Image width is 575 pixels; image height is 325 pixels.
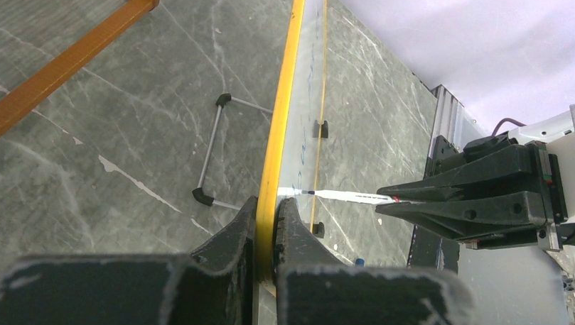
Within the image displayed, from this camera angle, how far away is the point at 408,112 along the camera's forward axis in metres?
0.657

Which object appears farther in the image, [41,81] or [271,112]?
[271,112]

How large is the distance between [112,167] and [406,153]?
500 millimetres

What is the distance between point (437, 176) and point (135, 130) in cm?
30.8

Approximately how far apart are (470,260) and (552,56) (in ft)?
1.547

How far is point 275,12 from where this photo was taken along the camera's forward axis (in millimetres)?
538

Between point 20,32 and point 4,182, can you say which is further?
point 20,32

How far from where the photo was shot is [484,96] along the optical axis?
2.536ft

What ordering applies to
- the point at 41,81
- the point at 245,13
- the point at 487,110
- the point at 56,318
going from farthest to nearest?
the point at 487,110
the point at 245,13
the point at 41,81
the point at 56,318

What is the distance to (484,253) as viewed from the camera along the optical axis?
0.606 m

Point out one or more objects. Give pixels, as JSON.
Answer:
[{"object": "wire stand", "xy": [209, 157]}]

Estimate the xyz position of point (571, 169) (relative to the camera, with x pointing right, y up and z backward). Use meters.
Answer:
(0.192, -0.005, -0.207)

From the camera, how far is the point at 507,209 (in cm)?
21.7

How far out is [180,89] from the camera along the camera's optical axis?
14.98 inches

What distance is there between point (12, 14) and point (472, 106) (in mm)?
910

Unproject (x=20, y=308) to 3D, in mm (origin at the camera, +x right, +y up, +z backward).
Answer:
(-26, -14, -29)

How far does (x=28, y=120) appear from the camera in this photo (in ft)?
0.928

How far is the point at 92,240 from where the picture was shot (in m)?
0.276
